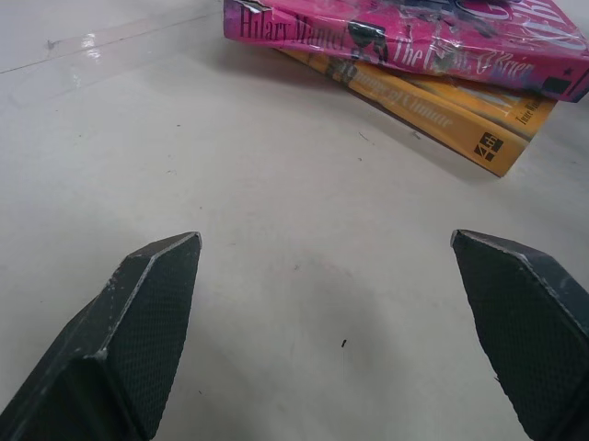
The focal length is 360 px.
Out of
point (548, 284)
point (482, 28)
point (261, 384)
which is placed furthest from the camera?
point (482, 28)

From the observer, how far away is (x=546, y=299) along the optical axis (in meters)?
0.064

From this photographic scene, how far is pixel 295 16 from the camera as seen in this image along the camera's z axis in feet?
0.673

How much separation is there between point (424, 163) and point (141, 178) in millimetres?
156

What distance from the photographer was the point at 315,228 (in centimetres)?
16.5

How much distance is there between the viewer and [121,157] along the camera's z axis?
0.579 ft

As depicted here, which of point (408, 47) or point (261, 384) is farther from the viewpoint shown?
point (408, 47)

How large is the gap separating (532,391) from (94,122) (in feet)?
0.700

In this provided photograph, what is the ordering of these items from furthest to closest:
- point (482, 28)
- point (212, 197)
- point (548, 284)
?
1. point (482, 28)
2. point (212, 197)
3. point (548, 284)

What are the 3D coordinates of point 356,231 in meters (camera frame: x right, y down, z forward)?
(0.028, 0.005, 0.167)

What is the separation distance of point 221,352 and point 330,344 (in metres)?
0.038

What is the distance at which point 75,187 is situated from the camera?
160mm

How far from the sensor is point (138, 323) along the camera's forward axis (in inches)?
2.53

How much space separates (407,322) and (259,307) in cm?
5.6

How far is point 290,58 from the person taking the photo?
0.887 ft

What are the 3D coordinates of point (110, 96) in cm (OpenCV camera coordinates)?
(-10.7, -7.3, 21.0)

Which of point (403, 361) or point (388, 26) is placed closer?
point (403, 361)

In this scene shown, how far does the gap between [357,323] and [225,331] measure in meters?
0.049

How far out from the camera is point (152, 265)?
7.1 cm

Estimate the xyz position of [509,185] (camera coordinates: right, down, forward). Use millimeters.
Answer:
(128, -22, 214)

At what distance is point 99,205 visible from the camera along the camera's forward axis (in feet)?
0.511

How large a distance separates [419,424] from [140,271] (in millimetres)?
100

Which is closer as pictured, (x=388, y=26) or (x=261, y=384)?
(x=261, y=384)
